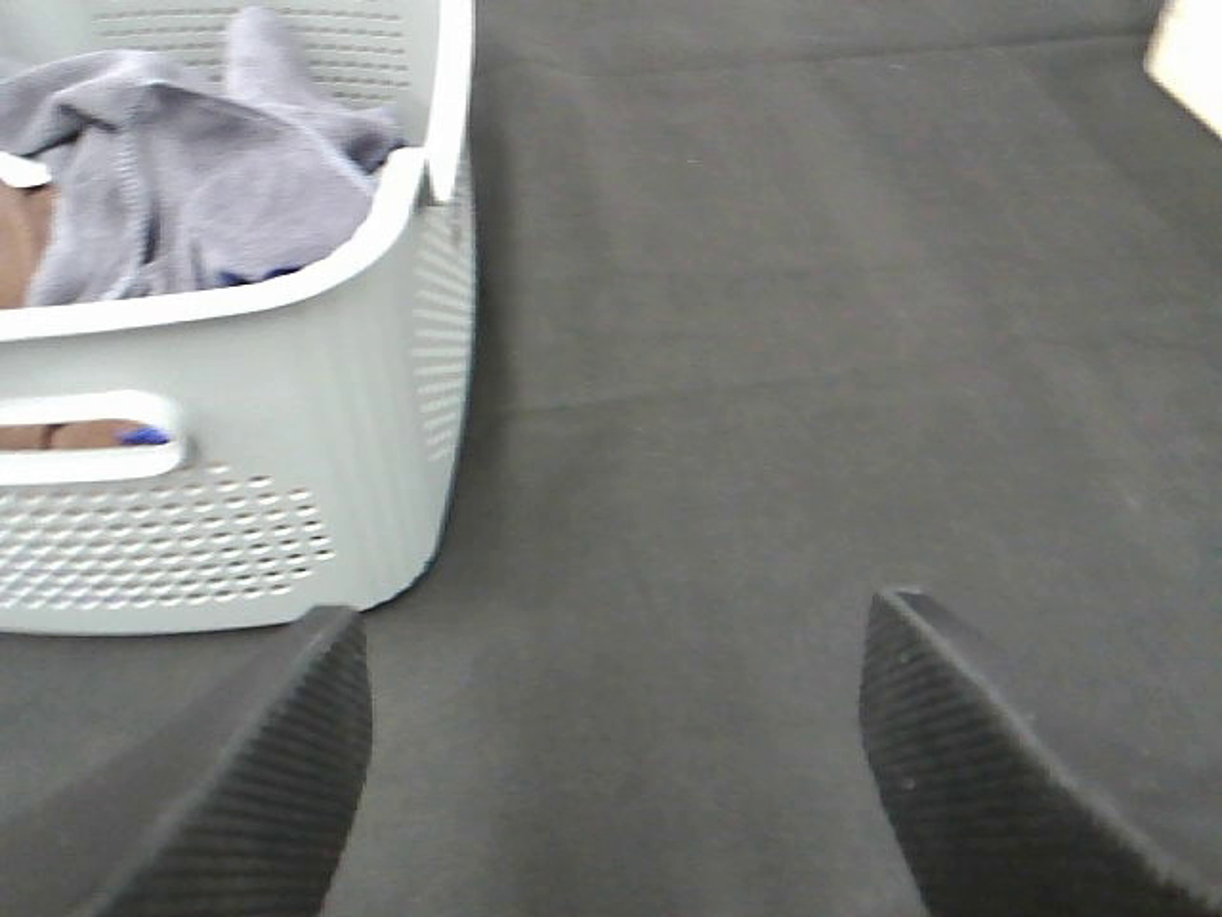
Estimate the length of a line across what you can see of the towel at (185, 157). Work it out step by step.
True size ≈ 17.1 cm
Edges: (53, 182), (393, 120)
Size in pixels = √((393 − 53)² + (182 − 120)²) = 346 px
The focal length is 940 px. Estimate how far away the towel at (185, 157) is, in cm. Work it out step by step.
Depth = focal length × true size ÷ size in pixels = 940 × 17.1 ÷ 346 = 46.5 cm
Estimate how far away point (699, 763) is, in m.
0.361
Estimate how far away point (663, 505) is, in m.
0.439
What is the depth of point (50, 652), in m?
0.386
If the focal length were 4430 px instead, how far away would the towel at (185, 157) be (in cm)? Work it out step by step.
Depth = focal length × true size ÷ size in pixels = 4430 × 17.1 ÷ 346 = 218.9 cm
